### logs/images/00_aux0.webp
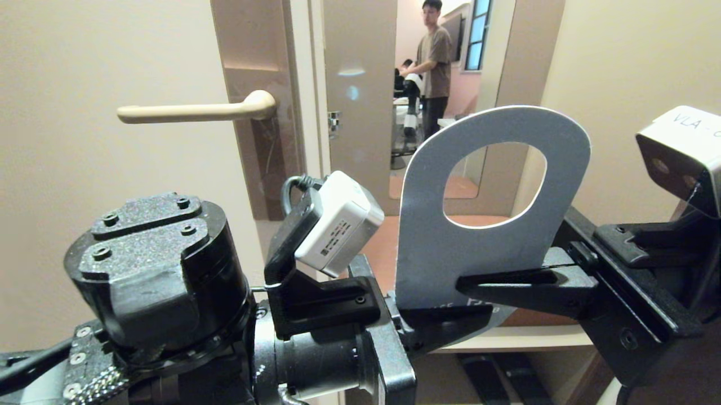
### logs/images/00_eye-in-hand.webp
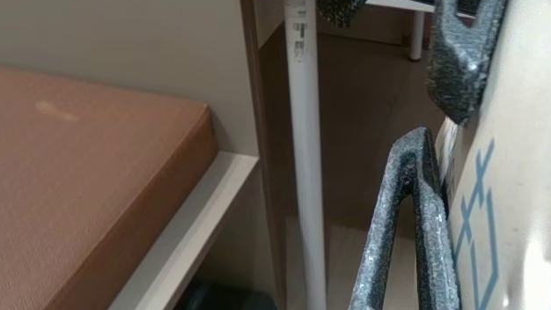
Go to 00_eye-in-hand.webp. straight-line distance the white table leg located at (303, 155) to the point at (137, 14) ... 28.5 cm.
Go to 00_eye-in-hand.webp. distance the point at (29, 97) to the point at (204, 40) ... 24.9 cm.
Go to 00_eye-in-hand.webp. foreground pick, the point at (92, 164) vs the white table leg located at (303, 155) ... The point at (92, 164).
